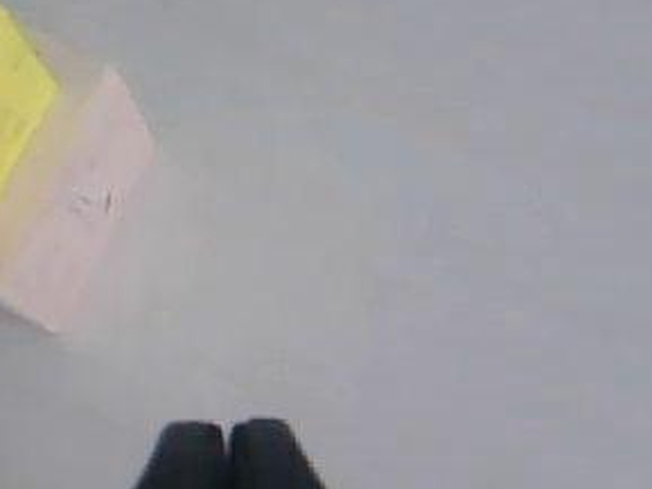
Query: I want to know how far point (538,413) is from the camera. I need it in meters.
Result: 0.372 m.
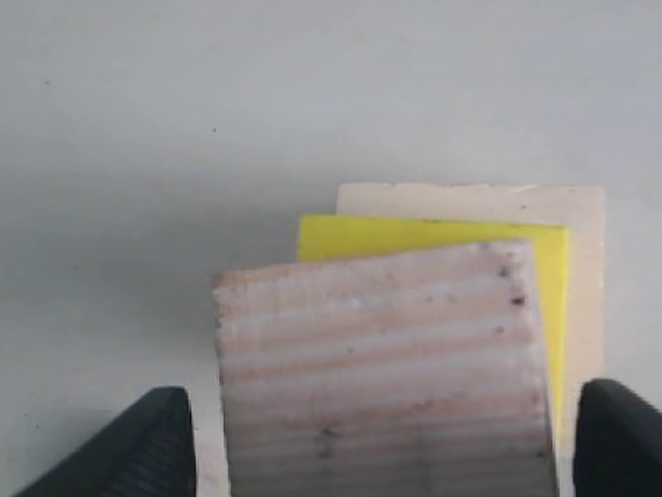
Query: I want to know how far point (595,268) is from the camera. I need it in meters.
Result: 0.204 m.
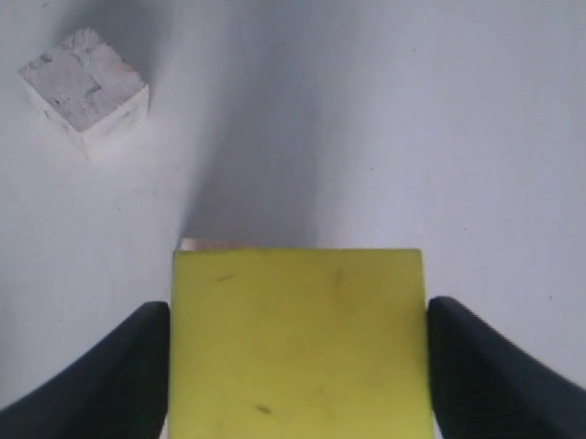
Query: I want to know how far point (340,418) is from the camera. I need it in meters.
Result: 0.121 m.
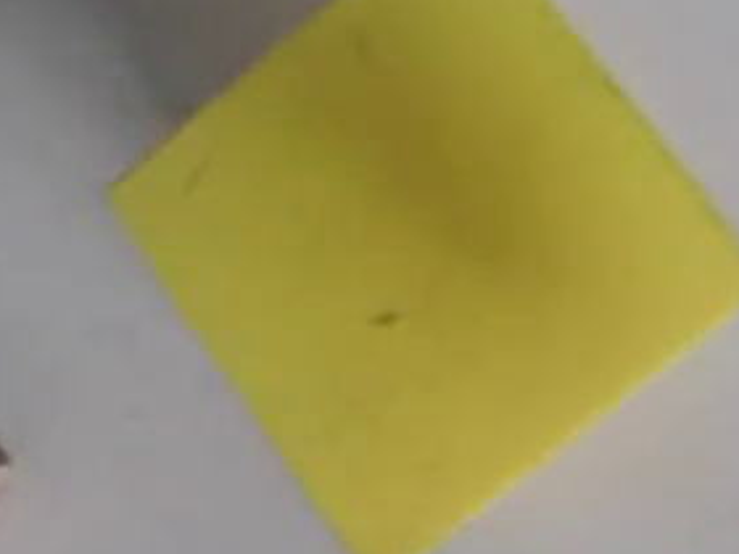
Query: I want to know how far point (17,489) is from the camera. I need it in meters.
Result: 0.235 m.
